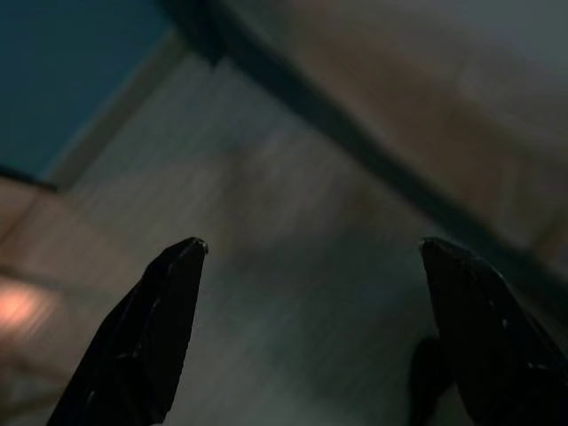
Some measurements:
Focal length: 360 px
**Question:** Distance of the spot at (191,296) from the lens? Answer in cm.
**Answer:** 9.7 cm, roughly.

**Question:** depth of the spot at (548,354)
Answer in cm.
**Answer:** Close to 6.6 cm.

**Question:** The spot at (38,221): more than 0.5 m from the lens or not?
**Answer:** Yes

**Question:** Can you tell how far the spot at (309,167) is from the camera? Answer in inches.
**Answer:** Its depth is about 27.5 in.

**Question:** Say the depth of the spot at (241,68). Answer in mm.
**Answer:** Maybe 821 mm.

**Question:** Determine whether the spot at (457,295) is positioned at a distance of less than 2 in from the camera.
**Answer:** No

